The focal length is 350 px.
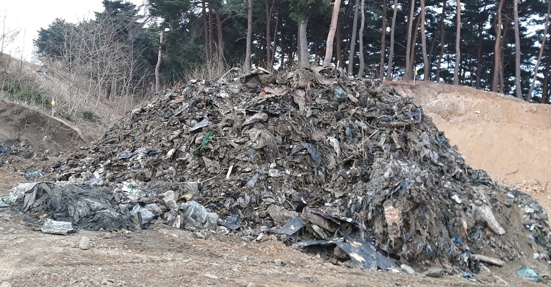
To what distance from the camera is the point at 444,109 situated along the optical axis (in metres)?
15.1

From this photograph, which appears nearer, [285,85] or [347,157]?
[347,157]

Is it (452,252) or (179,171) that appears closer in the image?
(452,252)

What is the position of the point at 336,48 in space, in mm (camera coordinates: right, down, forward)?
(3440, -5397, 20156)

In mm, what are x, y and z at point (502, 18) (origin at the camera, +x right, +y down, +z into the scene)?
(11629, -6442, 18188)

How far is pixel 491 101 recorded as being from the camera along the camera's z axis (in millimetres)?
14625

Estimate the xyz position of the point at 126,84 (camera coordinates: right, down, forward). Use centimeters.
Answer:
(-859, -340, 2048)

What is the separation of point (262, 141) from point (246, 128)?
1.60ft

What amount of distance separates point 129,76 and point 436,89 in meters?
16.0

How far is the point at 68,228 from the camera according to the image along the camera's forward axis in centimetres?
366

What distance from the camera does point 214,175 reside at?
5.39 meters

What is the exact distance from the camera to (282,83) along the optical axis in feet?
23.2

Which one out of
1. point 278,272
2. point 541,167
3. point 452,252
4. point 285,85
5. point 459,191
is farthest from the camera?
point 541,167

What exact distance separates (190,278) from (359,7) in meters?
17.7

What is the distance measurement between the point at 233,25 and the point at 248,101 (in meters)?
11.0

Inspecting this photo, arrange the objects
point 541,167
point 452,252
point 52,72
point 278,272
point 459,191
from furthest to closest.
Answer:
point 52,72 → point 541,167 → point 459,191 → point 452,252 → point 278,272

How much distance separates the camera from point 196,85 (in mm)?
7984

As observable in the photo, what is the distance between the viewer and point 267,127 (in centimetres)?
590

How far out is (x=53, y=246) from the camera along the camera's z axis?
125 inches

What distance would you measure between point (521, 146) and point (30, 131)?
14559 millimetres

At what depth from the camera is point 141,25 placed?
2006 centimetres

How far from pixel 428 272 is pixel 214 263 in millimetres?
2348

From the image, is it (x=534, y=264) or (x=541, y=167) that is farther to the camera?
(x=541, y=167)
